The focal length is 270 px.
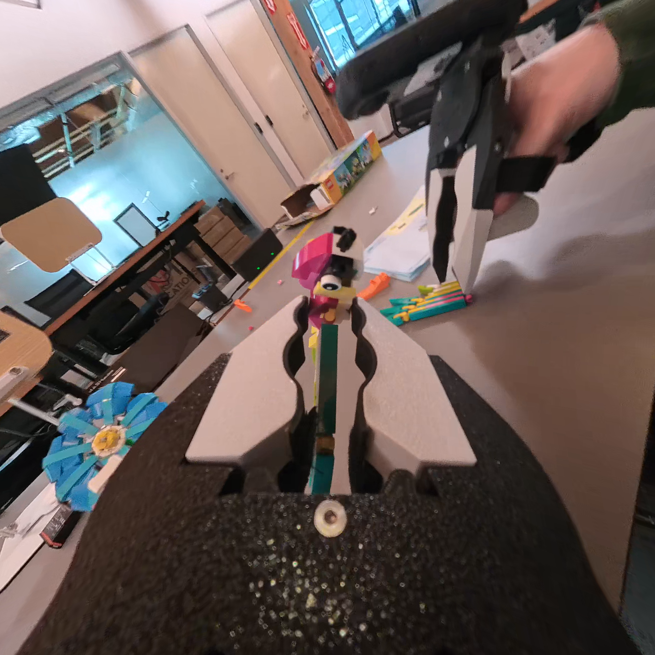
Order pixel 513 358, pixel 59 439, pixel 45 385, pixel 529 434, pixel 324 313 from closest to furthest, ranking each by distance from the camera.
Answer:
pixel 324 313, pixel 529 434, pixel 513 358, pixel 59 439, pixel 45 385

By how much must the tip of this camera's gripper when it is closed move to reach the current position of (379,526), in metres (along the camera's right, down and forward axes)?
(0.009, 0.050, -0.104)

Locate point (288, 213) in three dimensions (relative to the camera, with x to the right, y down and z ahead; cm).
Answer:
(-11.1, -32.4, 77.8)

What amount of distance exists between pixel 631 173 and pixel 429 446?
1.075 ft

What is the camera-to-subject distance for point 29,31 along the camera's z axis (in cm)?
258.4

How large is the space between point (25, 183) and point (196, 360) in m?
1.413

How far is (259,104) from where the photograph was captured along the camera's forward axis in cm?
406.8

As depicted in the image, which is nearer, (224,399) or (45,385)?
(224,399)

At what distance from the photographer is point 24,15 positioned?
8.370 ft

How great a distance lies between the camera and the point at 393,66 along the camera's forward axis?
0.176 meters

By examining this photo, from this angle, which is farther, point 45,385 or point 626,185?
point 45,385

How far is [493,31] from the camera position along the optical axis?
175 millimetres

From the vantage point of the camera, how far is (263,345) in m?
0.098

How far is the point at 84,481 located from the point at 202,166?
448.2cm

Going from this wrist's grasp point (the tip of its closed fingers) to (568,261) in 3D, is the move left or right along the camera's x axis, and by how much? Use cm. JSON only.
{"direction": "right", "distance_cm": 18.4}

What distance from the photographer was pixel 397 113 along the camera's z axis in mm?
2117

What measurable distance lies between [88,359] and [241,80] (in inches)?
167.35

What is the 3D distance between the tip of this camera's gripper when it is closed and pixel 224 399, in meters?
0.088

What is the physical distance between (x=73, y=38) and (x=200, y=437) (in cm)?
472.8

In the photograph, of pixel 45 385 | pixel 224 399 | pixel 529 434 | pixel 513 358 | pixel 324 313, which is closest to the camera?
pixel 224 399

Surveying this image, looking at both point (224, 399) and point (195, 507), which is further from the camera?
point (224, 399)

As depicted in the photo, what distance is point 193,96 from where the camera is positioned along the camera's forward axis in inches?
139.52

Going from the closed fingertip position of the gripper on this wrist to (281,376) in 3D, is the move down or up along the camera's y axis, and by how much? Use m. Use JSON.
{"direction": "down", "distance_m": 0.030}

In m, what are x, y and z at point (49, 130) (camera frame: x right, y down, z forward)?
(-2.948, -2.093, 2.919)

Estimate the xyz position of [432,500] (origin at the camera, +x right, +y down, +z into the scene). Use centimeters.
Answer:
(2.0, 3.3, 5.3)

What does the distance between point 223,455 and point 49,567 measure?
0.464 m

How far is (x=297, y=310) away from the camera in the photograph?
11.9 centimetres
